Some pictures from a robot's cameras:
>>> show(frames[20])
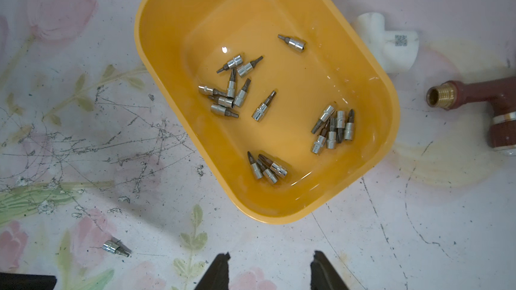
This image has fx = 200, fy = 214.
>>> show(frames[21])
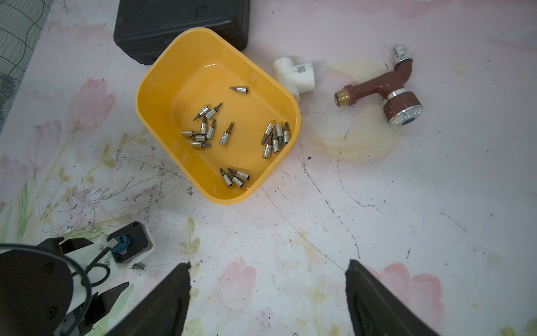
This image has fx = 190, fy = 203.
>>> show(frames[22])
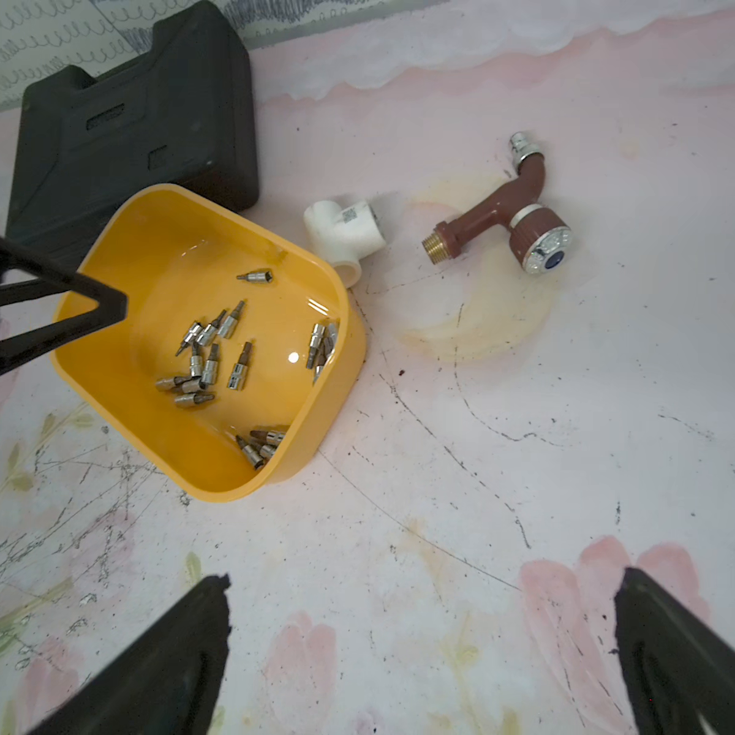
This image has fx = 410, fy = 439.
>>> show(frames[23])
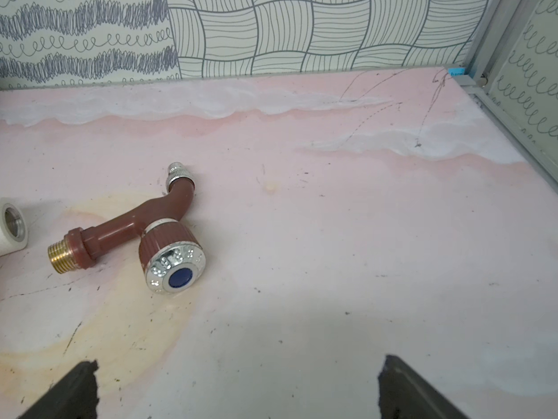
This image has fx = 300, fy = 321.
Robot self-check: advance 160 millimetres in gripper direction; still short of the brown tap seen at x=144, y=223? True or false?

False

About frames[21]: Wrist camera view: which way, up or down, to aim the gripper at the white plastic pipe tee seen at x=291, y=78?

up

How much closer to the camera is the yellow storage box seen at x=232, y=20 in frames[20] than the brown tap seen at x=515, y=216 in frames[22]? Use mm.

41

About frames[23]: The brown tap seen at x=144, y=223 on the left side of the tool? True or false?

True

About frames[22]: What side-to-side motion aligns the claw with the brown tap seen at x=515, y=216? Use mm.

66 right

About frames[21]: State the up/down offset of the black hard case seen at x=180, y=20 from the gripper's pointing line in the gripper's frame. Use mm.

145 up

